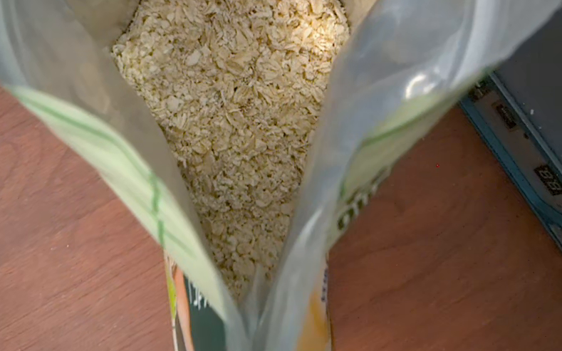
> Depth order question: does the spot at (531, 277) come after the spot at (228, 14) going away from the camera?
Yes
> Tell me how far into the scene the spot at (401, 258) sits, measured from the camera. Roughly is fine. Tell me briefly.
Close to 278 millimetres.
> Let me know the depth of the spot at (83, 336). Roughly is fine. Tell me briefly.
Around 268 millimetres.
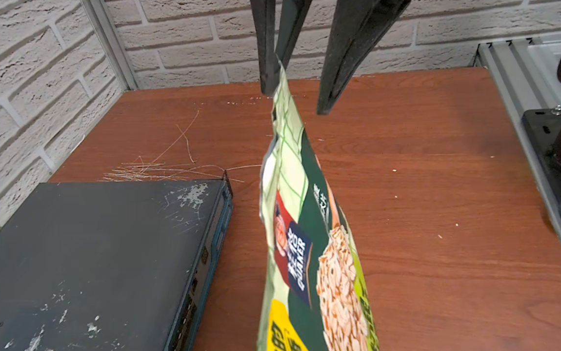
> Depth order question: does the spot at (252, 114) come after the spot at (520, 290) going away from the camera?
Yes
> Tell me how far into the scene the spot at (506, 116) sits, measured from the camera. Roughly is fine. Tell me briefly.
Close to 495 millimetres.
> Let me know the depth of the spot at (308, 217). Roughly is fine. Tell me briefly.
Around 151 millimetres.
